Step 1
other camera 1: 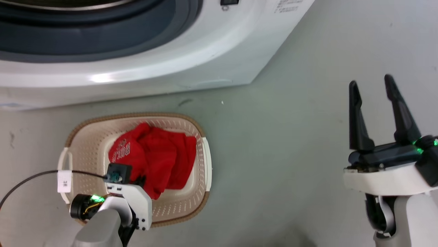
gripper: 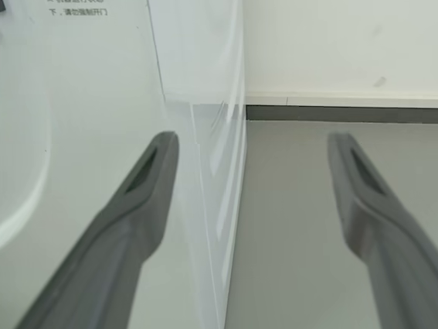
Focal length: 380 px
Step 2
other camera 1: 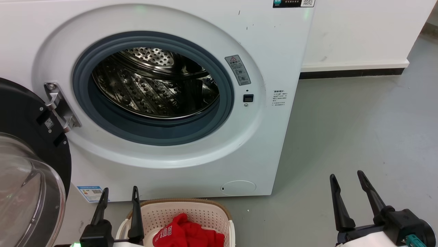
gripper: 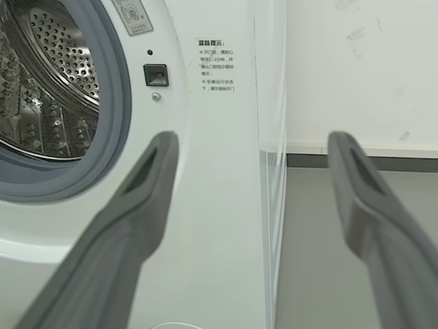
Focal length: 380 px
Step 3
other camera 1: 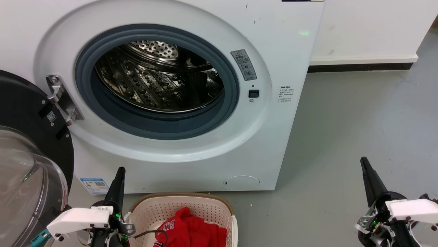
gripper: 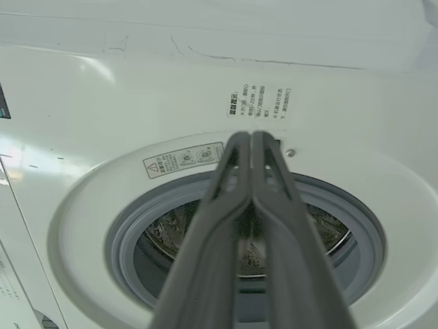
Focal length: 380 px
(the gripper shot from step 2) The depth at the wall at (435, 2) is 77 cm.
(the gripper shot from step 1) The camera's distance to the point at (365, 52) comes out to 78 cm.
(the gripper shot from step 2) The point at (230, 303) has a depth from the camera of 50 cm.
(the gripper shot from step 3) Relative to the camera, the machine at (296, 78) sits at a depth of 29 cm.
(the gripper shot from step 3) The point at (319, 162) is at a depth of 37 cm.
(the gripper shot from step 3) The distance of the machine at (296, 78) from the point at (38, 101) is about 21 cm.
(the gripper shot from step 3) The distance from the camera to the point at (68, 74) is 29 cm.
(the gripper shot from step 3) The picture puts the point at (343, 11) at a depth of 37 cm.
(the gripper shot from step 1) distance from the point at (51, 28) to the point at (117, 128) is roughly 7 cm
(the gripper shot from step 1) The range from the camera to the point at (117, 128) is 24 cm.
